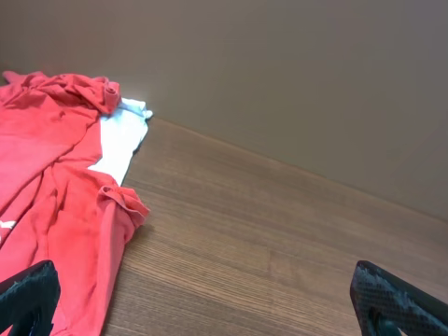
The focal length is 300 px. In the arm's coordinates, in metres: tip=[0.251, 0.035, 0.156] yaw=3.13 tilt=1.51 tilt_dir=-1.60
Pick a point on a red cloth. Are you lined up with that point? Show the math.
Red cloth: pixel (13, 208)
Where the gripper would land, going straight down: below the image
Error right in the image ≈ -0.138 m
Error up in the image ≈ 0.149 m
Image right, in the arm's axes = (cos(yaw), sin(yaw)) = (cos(3.13), sin(3.13)) = (-1.000, 0.012)
Image up, in the arm's axes = (-sin(yaw), cos(yaw)) = (-0.012, -1.000)
Move = error right * image right + error up * image up = -0.138 * (-1.000, 0.012) + 0.149 * (-0.012, -1.000) = (0.136, -0.151) m
Target = tip + move = (0.251, 0.035) + (0.136, -0.151) = (0.387, -0.116) m
Distance to move = sqrt(0.136^2 + (-0.151)^2) = 0.203 m
Lined up (within 0.02 m)? 0.203 >= 0.02, so no
